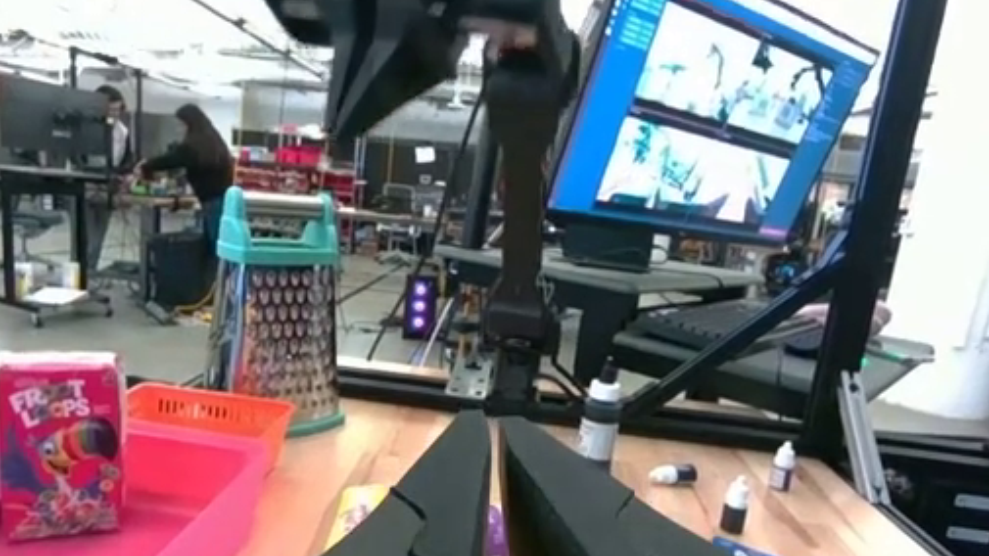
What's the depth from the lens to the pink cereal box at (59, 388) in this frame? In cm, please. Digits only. 39.6
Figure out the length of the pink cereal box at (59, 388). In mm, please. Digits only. 117
